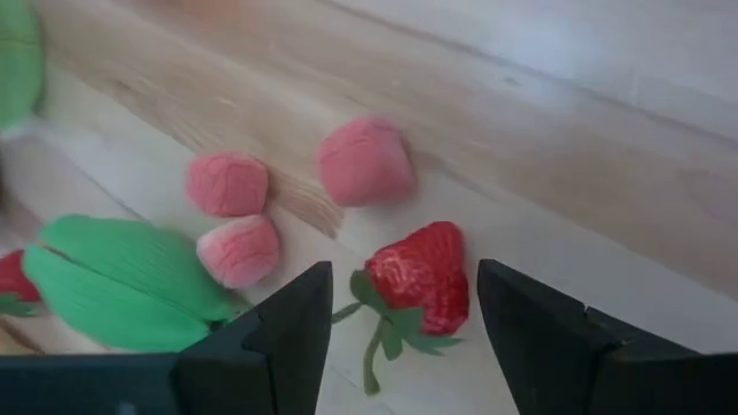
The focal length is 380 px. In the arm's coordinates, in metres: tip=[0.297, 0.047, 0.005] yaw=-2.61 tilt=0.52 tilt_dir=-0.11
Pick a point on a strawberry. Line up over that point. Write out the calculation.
Strawberry: at (424, 277)
Spot straight below the gripper: (406, 273)
Offset right in the picture ~ 0.007 m
Offset up in the picture ~ 0.002 m
Picture right, in the arm's axes = (cos(yaw), sin(yaw)) = (cos(-2.61), sin(-2.61)) = (-0.862, -0.507)
Picture up, in the arm's axes = (-sin(yaw), cos(yaw)) = (0.507, -0.862)
Move = offset right * picture right + offset up * picture up = 0.007 * (-0.862, -0.507) + 0.002 * (0.507, -0.862) = (-0.005, -0.005) m
Goal = tip + move = (0.297, 0.047) + (-0.005, -0.005) = (0.292, 0.042) m
Distance to move = sqrt((-0.005)**2 + (-0.005)**2) = 0.007 m
Already lined up (within 0.02 m)? 0.007 < 0.02, so yes
